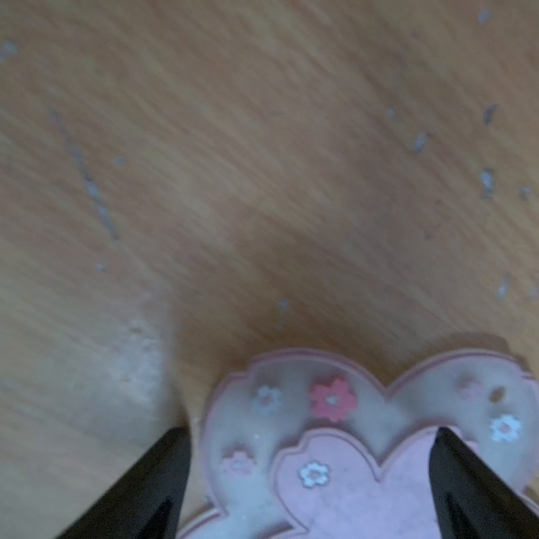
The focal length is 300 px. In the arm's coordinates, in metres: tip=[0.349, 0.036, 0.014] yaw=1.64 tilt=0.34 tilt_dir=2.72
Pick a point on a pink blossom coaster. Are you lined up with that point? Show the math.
Pink blossom coaster: pixel (315, 442)
Where the gripper would land: (292, 420)
Gap right in the image ≈ 0.008 m
Gap up in the image ≈ -0.009 m
Image right, in the arm's axes = (cos(yaw), sin(yaw)) = (cos(1.64), sin(1.64)) = (-0.069, 0.998)
Image up, in the arm's axes = (-sin(yaw), cos(yaw)) = (-0.998, -0.069)
Move = gap right × image right + gap up × image up = 0.008 × (-0.069, 0.998) + (-0.009) × (-0.998, -0.069) = (0.008, 0.009) m
Target = tip + move = (0.349, 0.036) + (0.008, 0.009) = (0.357, 0.045) m
Distance to move = √(0.008² + 0.009²) = 0.012 m
Lined up (within 0.02 m)? 0.012 < 0.02, so yes
